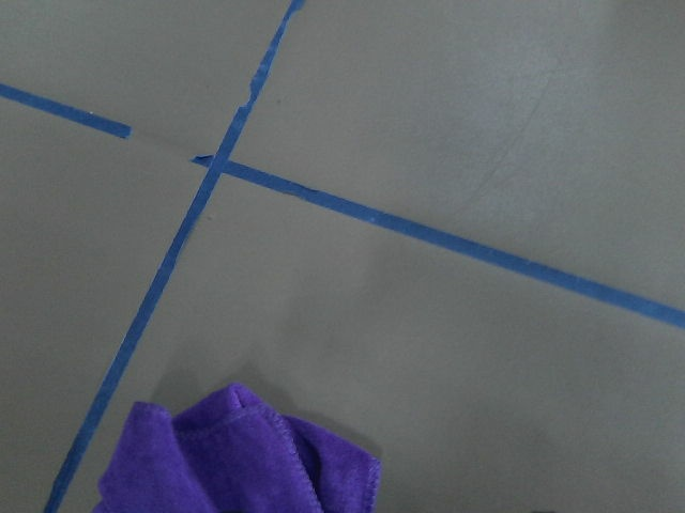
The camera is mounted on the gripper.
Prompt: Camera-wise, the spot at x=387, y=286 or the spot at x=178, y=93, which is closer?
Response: spot at x=387, y=286

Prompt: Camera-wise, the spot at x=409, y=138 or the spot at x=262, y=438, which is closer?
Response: spot at x=262, y=438

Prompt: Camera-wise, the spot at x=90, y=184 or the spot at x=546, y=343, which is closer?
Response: spot at x=546, y=343

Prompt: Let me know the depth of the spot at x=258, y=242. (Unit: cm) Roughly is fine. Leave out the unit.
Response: 32

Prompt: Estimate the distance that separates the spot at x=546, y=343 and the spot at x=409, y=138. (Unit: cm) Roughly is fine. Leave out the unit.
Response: 15

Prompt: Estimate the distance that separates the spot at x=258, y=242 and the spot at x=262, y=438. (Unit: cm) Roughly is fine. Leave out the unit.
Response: 12

